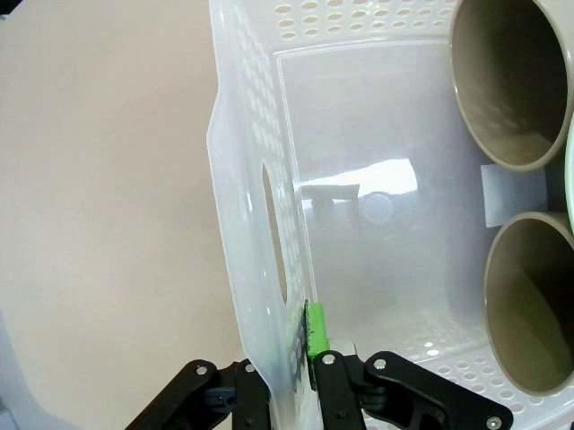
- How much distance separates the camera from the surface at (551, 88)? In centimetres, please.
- Around 13.7cm
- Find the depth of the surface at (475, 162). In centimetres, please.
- Around 18.8cm
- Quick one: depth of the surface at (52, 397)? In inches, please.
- Around 11.7in
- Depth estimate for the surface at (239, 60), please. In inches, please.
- Around 4.5in
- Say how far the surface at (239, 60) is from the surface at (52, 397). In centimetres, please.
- Around 45.0cm
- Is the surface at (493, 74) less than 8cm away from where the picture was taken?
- No
